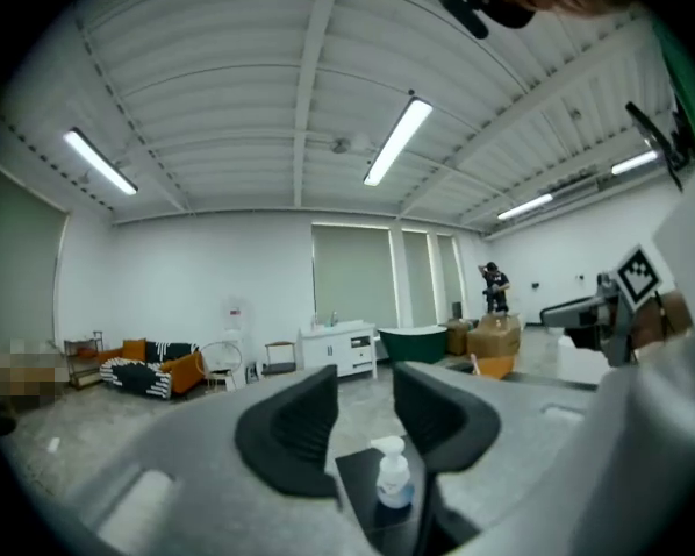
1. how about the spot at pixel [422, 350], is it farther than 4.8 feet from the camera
Yes
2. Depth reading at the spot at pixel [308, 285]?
9.1 feet
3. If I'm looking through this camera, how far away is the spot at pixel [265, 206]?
8.3 feet
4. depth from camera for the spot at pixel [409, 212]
10.6 feet
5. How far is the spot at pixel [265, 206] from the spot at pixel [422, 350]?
10.8 feet
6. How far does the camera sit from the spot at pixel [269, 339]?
8.1 feet
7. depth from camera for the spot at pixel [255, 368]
7.0 feet
